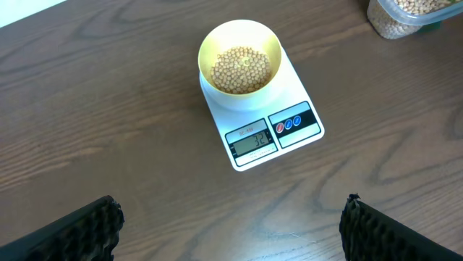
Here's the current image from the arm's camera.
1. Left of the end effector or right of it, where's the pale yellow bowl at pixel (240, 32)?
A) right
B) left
A
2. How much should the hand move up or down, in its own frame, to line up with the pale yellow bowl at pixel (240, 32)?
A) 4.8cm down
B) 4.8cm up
B
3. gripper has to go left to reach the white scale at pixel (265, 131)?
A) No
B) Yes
A
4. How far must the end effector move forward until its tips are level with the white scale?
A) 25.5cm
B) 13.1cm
A
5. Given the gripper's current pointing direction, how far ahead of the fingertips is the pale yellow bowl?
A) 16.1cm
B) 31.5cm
B
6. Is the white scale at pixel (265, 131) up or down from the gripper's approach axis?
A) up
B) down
B
